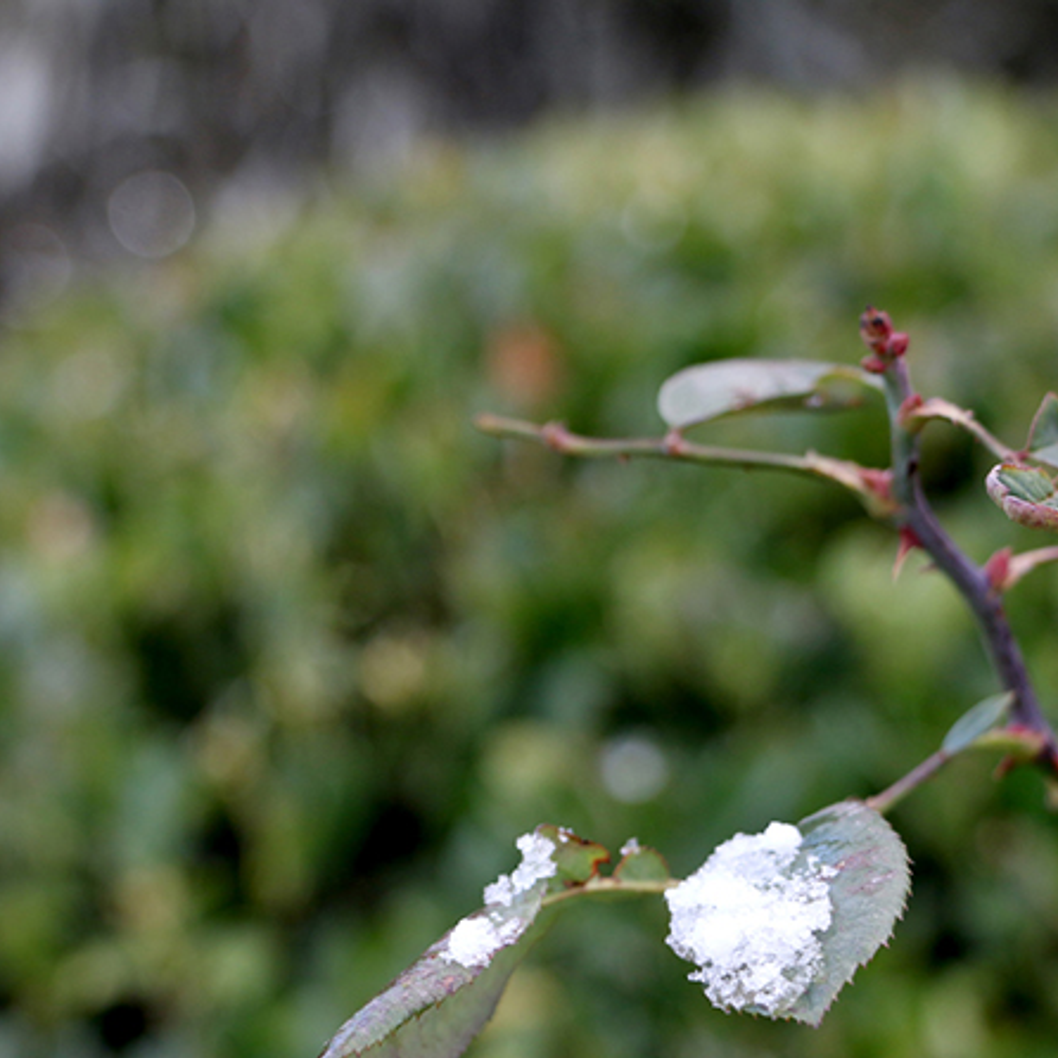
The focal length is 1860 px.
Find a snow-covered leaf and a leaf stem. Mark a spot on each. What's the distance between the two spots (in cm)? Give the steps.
Snow-covered leaf: pixel (435, 995), depth ≈ 15.8 cm
Leaf stem: pixel (698, 456), depth ≈ 19.4 cm
Gap across the image ≈ 5.7 cm
Depth gap = 19.4 − 15.8 = 3.6 cm
Distance = √(gap across the image² + depth gap²) = √(5.7² + 3.6²) = 6.7 cm
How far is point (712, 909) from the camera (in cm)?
16.0
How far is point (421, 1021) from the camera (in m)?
0.163
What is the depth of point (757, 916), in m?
0.160
